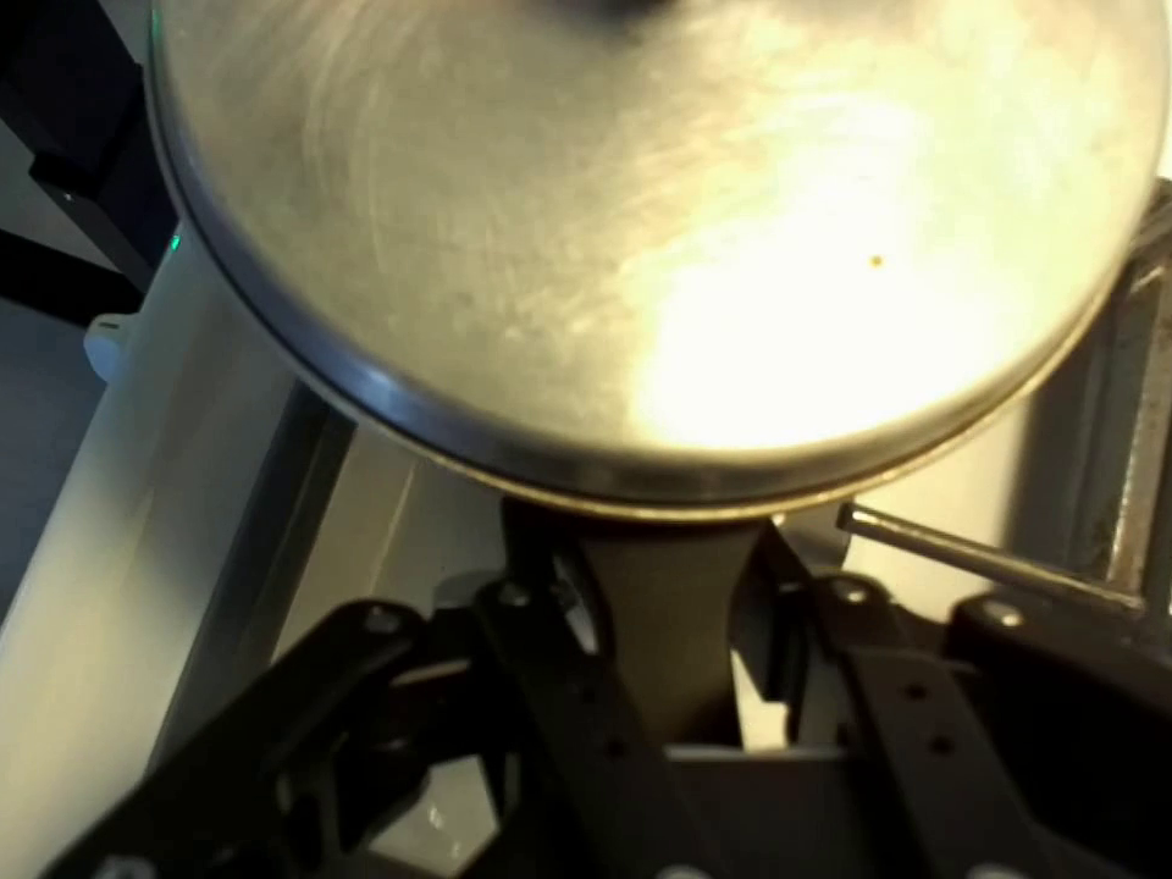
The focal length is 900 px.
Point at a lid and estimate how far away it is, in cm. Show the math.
Location: (680, 245)
Opposite edges: (217, 258), (1120, 258)
Size in the image = 1120 - 217 = 903 px
Real size ≈ 12.1 cm
Distance = focal length × real size / size in the image = 900 × 12.1 / 903 = 12.1 cm
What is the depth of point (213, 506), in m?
0.240
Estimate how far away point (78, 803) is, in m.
0.222
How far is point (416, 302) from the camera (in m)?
0.115
